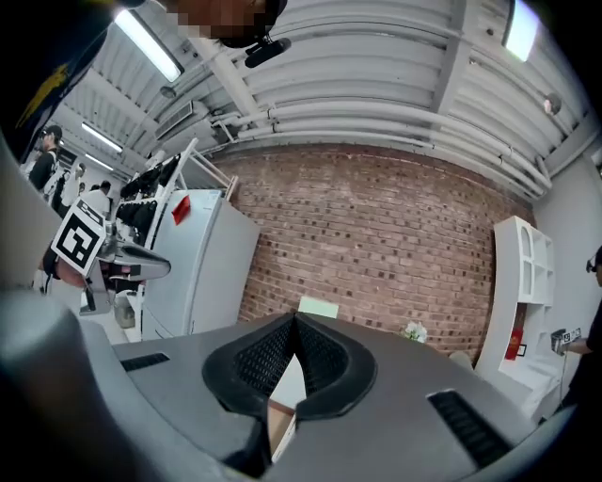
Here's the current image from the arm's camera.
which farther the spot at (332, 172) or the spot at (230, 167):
spot at (230, 167)
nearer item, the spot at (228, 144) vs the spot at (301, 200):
spot at (301, 200)
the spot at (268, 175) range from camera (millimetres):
1347
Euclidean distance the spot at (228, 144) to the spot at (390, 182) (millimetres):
1853
